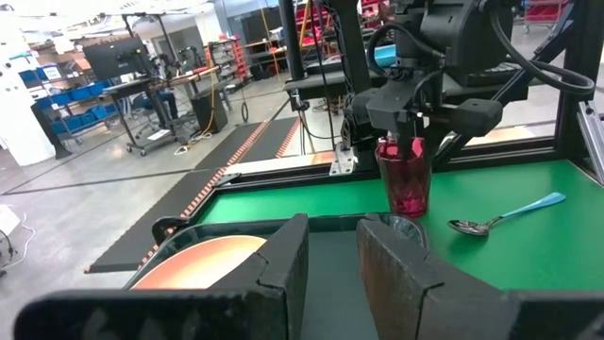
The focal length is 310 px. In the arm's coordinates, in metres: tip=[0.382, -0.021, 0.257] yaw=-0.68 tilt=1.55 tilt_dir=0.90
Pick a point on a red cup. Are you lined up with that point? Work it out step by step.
Red cup: pixel (406, 173)
Going straight down, the gripper lands: below the picture
Gap right in the picture: about 0.115 m
Gap up in the picture: about 0.321 m
Picture right, in the arm's axes = (cos(yaw), sin(yaw)) = (cos(-0.68), sin(-0.68)) = (0.778, -0.629)
Picture up, in the arm's axes = (-sin(yaw), cos(yaw)) = (0.629, 0.778)
Move = gap right * picture right + gap up * picture up = 0.115 * (0.778, -0.629) + 0.321 * (0.629, 0.778) = (0.291, 0.177) m
New position = tip + move = (0.382, -0.021) + (0.291, 0.177) = (0.673, 0.156) m
Length of the move = sqrt(0.291^2 + 0.177^2) = 0.341 m
Lined up (within 0.02 m)? 0.341 >= 0.02, so no
